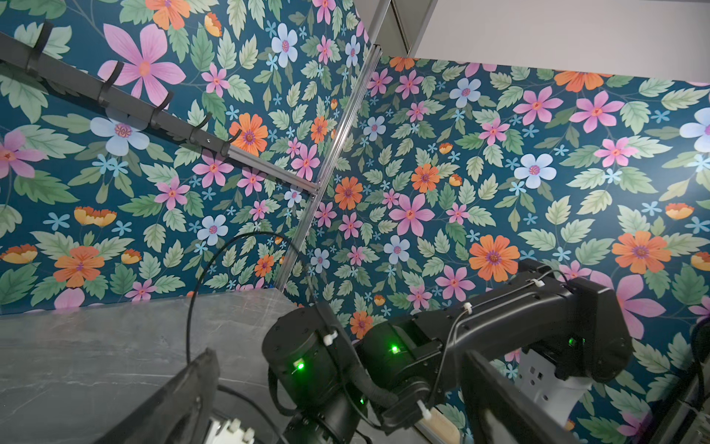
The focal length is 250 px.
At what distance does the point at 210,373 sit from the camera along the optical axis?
0.090 m

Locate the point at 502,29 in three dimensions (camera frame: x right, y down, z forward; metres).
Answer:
(0.498, -0.560, 0.761)

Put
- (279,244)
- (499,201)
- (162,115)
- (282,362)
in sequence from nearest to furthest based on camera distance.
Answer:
(282,362) → (162,115) → (499,201) → (279,244)

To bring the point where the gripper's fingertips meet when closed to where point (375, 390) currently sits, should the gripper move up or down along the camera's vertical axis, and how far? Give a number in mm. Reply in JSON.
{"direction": "down", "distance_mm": 86}

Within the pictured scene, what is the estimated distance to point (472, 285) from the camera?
69.5 cm

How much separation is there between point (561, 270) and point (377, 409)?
2.069 feet

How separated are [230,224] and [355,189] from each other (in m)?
0.436

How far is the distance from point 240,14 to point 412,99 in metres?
0.550

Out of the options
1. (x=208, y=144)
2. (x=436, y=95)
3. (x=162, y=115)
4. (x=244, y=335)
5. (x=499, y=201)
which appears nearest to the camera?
(x=162, y=115)

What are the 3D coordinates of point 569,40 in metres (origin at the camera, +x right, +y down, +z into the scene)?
(0.627, -0.471, 0.679)

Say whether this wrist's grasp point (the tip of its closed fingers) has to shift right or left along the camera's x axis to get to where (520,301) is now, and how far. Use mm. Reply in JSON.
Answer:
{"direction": "right", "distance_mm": 197}

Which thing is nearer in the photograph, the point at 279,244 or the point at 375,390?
the point at 375,390

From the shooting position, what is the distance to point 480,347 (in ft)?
0.837

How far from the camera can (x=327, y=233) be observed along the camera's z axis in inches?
37.69

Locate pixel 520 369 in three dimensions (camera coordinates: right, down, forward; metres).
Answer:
(0.253, 0.189, 0.346)

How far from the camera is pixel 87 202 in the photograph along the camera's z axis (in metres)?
0.475

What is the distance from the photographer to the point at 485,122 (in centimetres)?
71.6

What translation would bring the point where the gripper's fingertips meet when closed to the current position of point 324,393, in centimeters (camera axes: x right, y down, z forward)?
(-1.3, 9.0, 12.6)

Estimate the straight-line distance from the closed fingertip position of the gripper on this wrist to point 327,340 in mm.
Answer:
135

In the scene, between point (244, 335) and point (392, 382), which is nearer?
point (392, 382)

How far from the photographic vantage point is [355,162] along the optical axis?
36.58 inches

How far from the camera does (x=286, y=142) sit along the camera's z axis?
0.783 meters

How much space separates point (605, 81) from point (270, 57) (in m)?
0.823

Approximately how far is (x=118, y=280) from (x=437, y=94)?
988mm

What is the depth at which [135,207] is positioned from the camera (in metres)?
0.541

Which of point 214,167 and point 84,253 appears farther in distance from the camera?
point 214,167

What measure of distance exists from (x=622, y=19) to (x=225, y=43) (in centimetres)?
98.2
